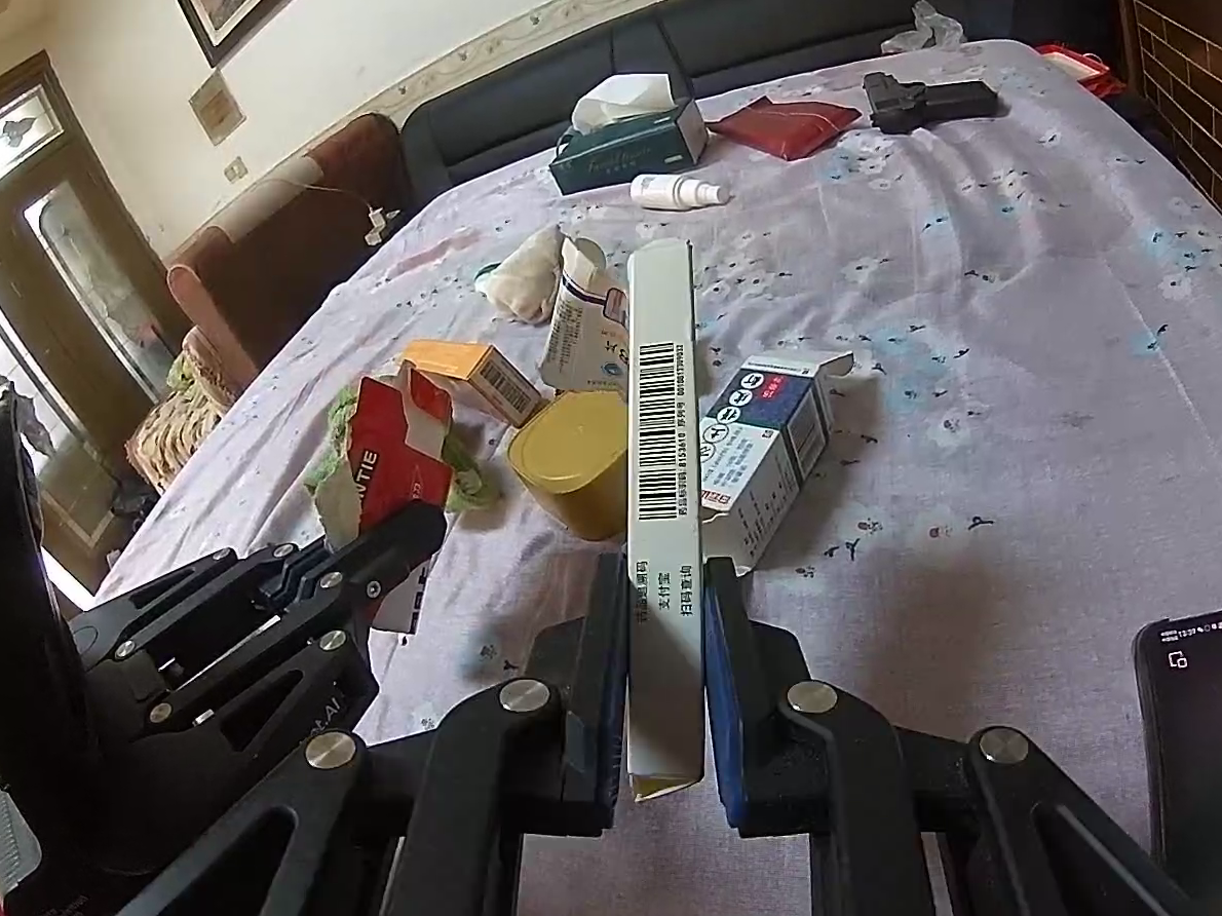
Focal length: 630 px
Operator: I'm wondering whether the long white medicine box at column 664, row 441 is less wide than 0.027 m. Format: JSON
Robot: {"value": true}
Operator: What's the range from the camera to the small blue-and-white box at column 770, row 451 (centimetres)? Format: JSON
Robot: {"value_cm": 21.7}
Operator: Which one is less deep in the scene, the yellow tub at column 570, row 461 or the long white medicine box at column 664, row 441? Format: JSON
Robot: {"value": "long white medicine box"}
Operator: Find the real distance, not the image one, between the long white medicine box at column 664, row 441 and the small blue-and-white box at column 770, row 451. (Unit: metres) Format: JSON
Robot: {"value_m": 0.104}
